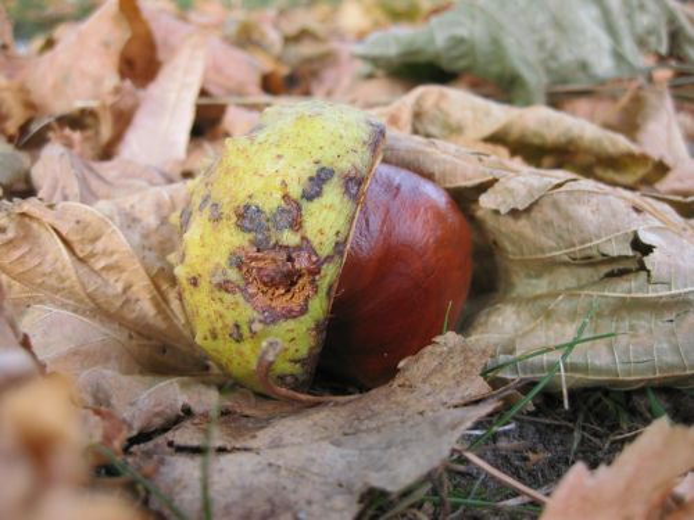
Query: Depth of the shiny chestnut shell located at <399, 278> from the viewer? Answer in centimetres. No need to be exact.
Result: 16 centimeters.
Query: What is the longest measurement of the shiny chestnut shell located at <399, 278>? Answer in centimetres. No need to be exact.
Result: 3 centimeters.
